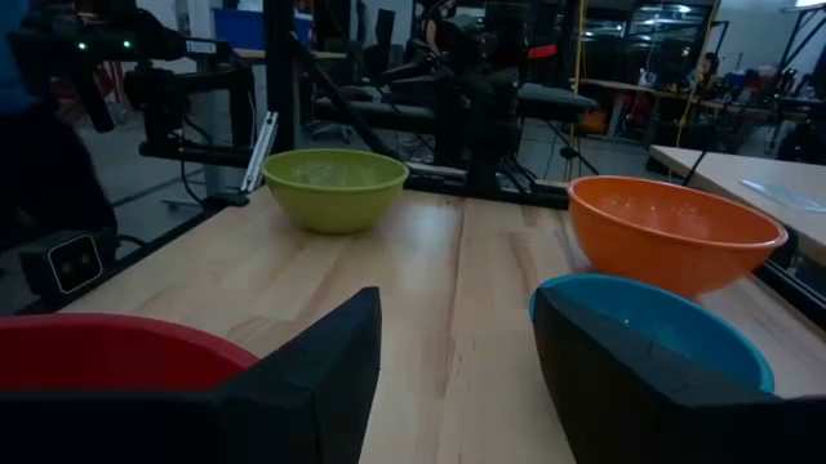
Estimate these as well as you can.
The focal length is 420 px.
How far should you strafe to line up with the orange bowl located at (666, 236)?
A. right: 208 millimeters B. left: 208 millimeters
Answer: A
At what distance from the camera does the orange bowl located at (666, 236) appear?
A. 232 millimeters B. 367 millimeters C. 581 millimeters
Answer: B
How far to the left or right of where the gripper is pointing is the blue bowl located at (673, 321)?
A. right: 193 millimeters B. left: 193 millimeters
Answer: A
Determine the axial distance between the fingertips and the blue bowl located at (673, 321).
A. 193 millimeters B. 106 millimeters C. 58 millimeters D. 32 millimeters
Answer: A
